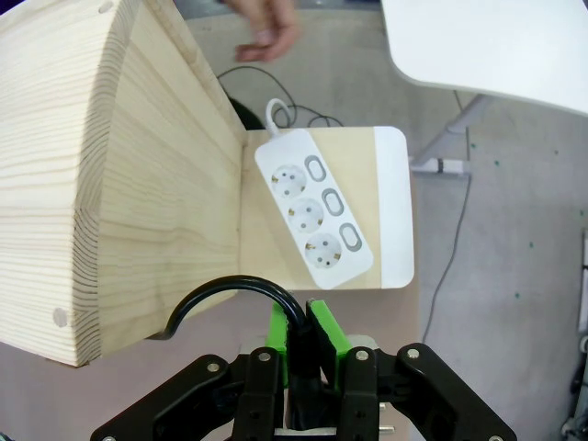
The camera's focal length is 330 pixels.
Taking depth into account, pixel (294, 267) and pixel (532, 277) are 140 cm apart.
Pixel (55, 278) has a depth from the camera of 10 cm.
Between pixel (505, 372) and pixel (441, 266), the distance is 63 cm.
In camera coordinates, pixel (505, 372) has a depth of 121 cm.
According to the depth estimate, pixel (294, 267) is 38 cm from the camera.
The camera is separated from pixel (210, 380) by 9 cm.
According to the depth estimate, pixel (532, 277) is 124 cm from the camera.
